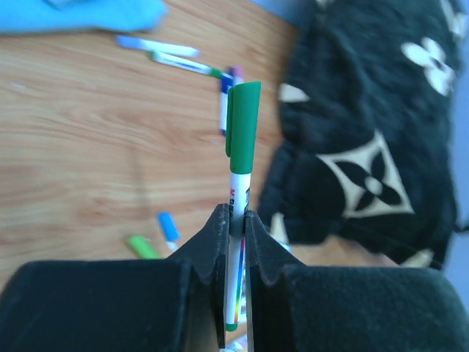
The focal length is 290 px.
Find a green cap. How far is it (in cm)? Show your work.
Location: (243, 95)
Edges: (237, 173), (245, 83)
Apparent span = sqrt((245 - 237)**2 + (173 - 83)**2) = 90 px
Real span ~ 3.9 cm
Depth = focal length * real span / apparent span = 290 * 3.9 / 90 = 12.6 cm
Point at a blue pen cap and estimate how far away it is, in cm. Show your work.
Location: (170, 231)
Edges: (162, 213), (174, 240)
Apparent span = sqrt((174 - 162)**2 + (240 - 213)**2) = 30 px
Real span ~ 3.2 cm
Depth = focal length * real span / apparent span = 290 * 3.2 / 30 = 30.9 cm
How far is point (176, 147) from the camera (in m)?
0.355
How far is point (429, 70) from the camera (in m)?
0.455
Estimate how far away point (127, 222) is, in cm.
28.2
